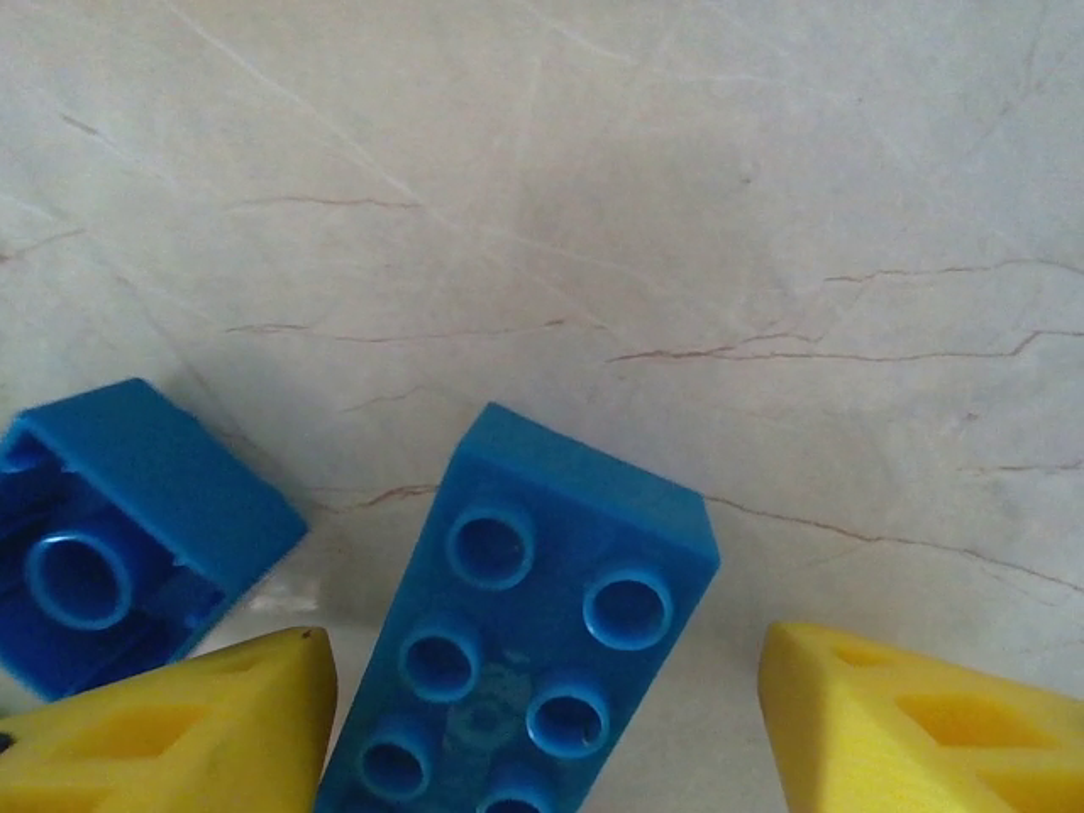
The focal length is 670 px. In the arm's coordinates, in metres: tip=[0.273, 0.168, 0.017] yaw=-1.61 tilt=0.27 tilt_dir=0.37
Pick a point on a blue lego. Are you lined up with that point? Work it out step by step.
Blue lego: at (563, 568)
Spot straight below the gripper: (544, 659)
Offset right in the picture ≈ 0.004 m
Offset up in the picture ≈ 0.022 m
Picture right, in the arm's axes = (cos(yaw), sin(yaw)) = (cos(-1.61), sin(-1.61)) = (-0.039, -0.999)
Picture up, in the arm's axes = (-sin(yaw), cos(yaw)) = (0.999, -0.039)
Move = offset right × picture right + offset up × picture up = 0.004 × (-0.039, -0.999) + 0.022 × (0.999, -0.039) = (0.022, -0.005) m
New position = tip + move = (0.273, 0.168) + (0.022, -0.005) = (0.295, 0.163) m
Length of the move = √(0.022² + (-0.005)²) = 0.023 m
Lined up (within 0.02 m)? 0.023 ≥ 0.02, so no
